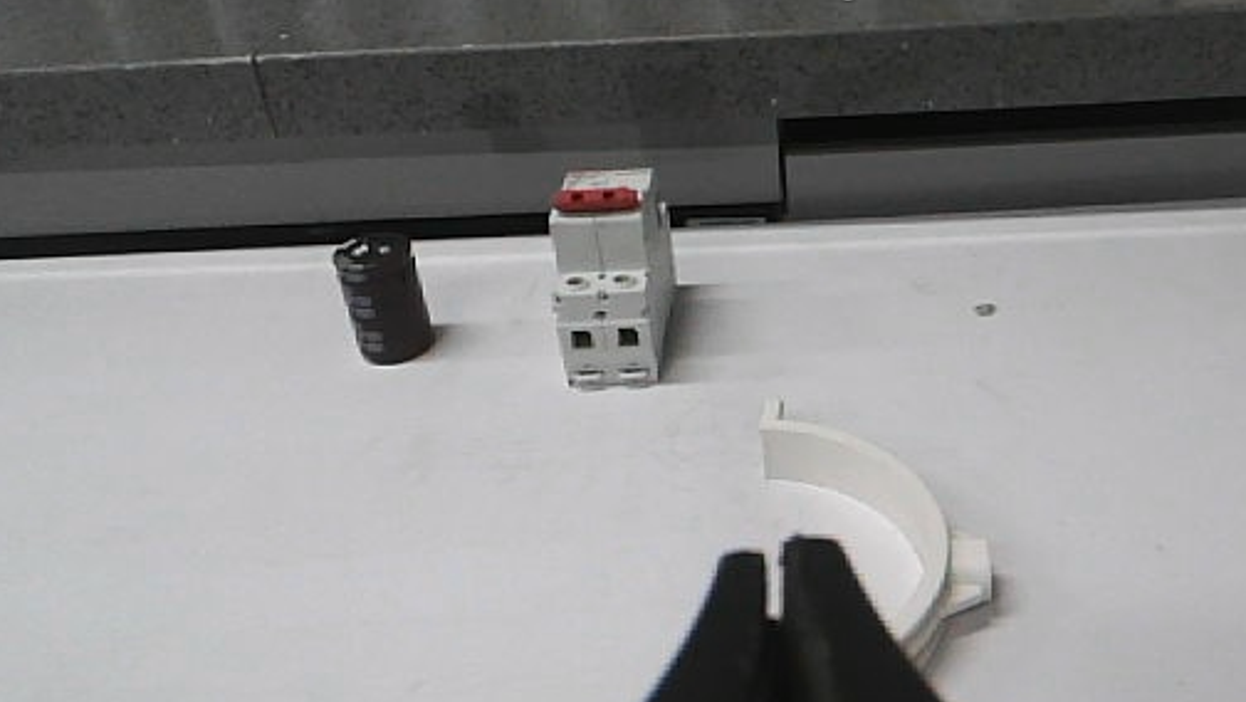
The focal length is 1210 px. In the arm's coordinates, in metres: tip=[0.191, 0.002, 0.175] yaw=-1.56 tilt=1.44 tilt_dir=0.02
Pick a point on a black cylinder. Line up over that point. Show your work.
Black cylinder: pixel (374, 263)
Going straight down, the gripper lands: below the image
Offset right in the image ≈ -0.166 m
Offset up in the image ≈ 0.333 m
Image right, in the arm's axes = (cos(yaw), sin(yaw)) = (cos(-1.56), sin(-1.56)) = (0.011, -1.000)
Image up, in the arm's axes = (-sin(yaw), cos(yaw)) = (1.000, 0.011)
Move = offset right × image right + offset up × image up = -0.166 × (0.011, -1.000) + 0.333 × (1.000, 0.011) = (0.331, 0.170) m
Goal = tip + move = (0.191, 0.002) + (0.331, 0.170) = (0.522, 0.172) m
Distance to move = √(0.331² + 0.170²) = 0.372 m
Lined up before the move (within 0.02 m)? 0.372 ≥ 0.02, so no
